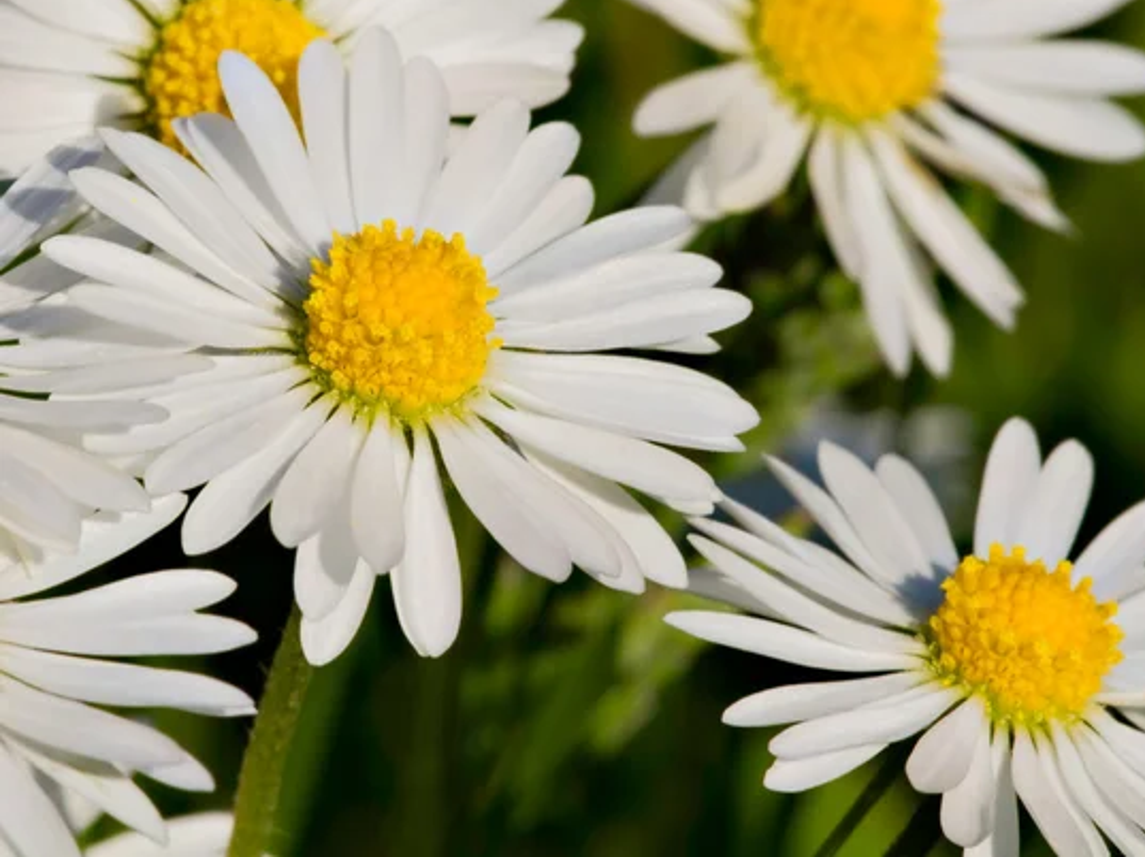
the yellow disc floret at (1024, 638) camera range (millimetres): 114
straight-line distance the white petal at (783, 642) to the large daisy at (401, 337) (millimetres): 18
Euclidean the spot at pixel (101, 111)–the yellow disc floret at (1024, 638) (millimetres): 42
